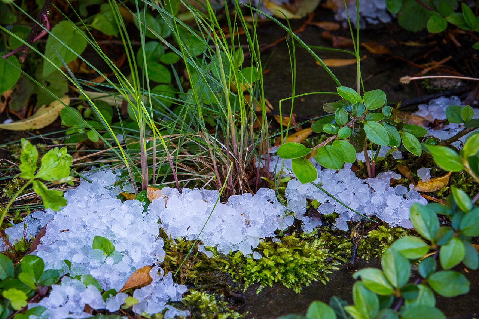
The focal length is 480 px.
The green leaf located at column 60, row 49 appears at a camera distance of 42.9 cm.
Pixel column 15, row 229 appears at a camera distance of 32.9 cm.
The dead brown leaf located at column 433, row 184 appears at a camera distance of 35.6 cm.
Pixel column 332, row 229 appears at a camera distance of 34.3 cm.
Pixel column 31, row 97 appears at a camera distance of 47.9 cm.
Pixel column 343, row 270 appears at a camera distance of 31.4 cm.
